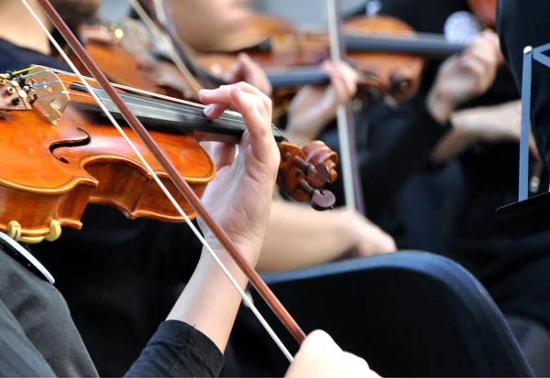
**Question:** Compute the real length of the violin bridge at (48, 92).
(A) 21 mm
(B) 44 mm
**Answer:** (B)

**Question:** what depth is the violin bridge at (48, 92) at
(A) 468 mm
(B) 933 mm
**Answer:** (B)

